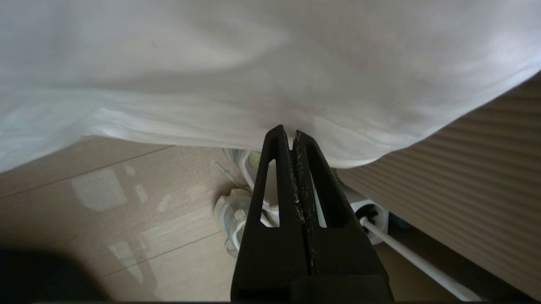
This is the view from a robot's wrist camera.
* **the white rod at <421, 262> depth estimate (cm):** 45
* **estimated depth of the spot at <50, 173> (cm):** 51
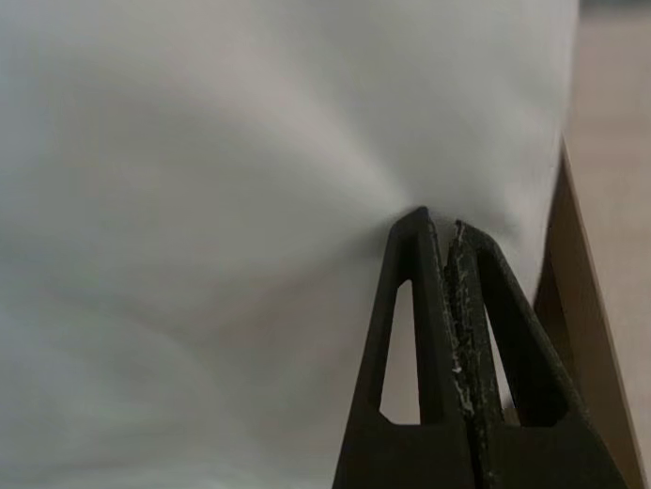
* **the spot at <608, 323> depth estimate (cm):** 16
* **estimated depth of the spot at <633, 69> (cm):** 18
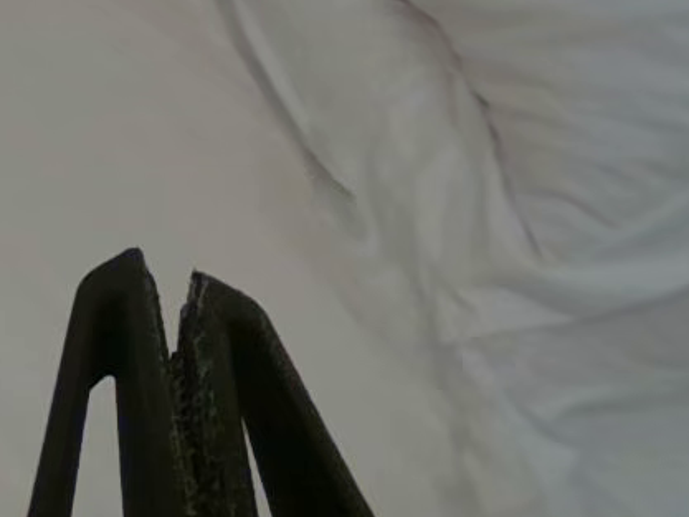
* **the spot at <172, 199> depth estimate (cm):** 60
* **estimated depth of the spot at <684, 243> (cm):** 61
